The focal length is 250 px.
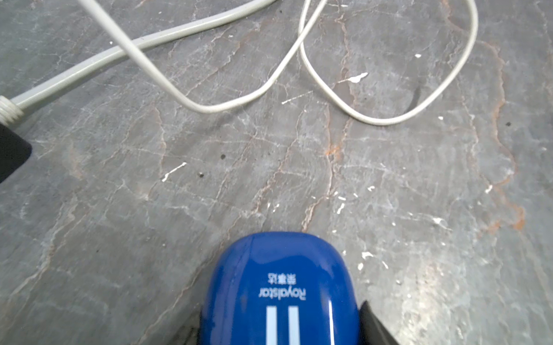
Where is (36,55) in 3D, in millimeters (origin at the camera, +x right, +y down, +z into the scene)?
(-170, -78, 182)

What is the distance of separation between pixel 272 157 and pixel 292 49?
91 millimetres

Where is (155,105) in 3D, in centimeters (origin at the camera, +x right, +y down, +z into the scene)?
(-7.7, -4.0, 16.1)

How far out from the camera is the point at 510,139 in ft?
0.50

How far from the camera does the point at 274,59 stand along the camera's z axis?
0.604 ft

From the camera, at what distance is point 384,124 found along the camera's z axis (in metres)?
0.15

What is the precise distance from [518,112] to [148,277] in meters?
0.24

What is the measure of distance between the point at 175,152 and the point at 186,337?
0.10 m

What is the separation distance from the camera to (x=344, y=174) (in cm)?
13.8

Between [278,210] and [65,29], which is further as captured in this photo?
[65,29]

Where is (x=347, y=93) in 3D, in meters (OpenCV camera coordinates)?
(0.048, -0.049, 0.168)

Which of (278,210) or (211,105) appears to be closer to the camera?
(278,210)

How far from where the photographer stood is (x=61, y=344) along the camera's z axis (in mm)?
98

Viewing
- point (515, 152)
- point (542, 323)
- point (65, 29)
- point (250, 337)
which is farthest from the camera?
point (65, 29)

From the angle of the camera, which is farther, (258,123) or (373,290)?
(258,123)

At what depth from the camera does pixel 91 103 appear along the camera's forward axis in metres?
0.16

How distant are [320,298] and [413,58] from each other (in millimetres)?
184

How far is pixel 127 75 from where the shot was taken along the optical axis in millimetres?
173

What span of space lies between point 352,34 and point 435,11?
0.274 ft

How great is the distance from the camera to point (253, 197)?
0.429 ft

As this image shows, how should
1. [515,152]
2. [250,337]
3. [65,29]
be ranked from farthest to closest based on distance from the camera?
1. [65,29]
2. [515,152]
3. [250,337]

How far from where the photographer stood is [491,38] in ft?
0.66

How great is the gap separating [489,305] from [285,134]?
12.6cm
